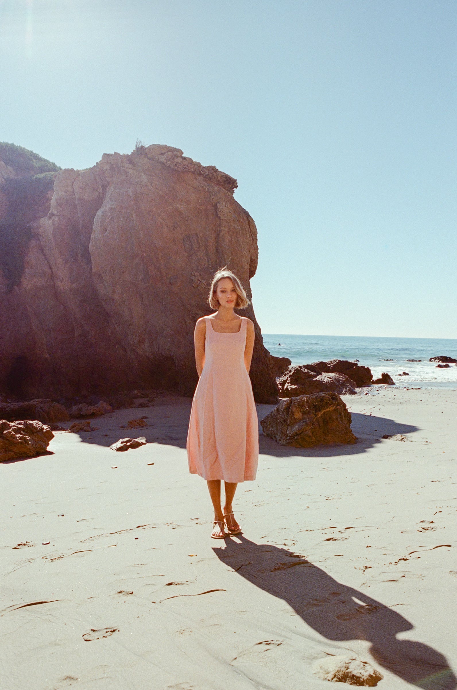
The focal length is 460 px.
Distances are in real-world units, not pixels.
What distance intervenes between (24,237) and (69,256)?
1.93 m

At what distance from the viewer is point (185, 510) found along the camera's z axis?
3.51 m

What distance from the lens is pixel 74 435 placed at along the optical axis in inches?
268

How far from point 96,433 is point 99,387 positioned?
6289 millimetres

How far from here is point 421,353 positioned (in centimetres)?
4900

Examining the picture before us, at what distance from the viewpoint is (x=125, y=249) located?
465 inches

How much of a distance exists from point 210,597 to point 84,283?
39.1ft

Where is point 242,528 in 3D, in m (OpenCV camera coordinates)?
(0.10, 1.25, 3.14)

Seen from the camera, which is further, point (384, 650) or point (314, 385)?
point (314, 385)

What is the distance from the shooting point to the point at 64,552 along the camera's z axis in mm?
2686

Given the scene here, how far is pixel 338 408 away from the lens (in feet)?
20.8

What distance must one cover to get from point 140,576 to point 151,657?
0.67 meters

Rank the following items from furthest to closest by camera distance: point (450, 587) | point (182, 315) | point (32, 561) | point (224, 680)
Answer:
point (182, 315) > point (32, 561) > point (450, 587) > point (224, 680)

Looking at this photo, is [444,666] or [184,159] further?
[184,159]

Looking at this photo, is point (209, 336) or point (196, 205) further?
point (196, 205)

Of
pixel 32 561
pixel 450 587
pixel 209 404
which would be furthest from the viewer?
pixel 209 404

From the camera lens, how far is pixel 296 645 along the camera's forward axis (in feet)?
5.83

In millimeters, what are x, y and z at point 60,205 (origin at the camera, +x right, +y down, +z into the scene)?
(-4847, -4018, 13297)

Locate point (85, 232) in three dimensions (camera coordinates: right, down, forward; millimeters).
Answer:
(-4095, -3208, 13172)

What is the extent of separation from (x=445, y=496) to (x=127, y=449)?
12.2 ft

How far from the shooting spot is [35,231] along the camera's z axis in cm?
1385

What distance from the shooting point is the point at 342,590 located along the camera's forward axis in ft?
7.25

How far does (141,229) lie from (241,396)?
366 inches
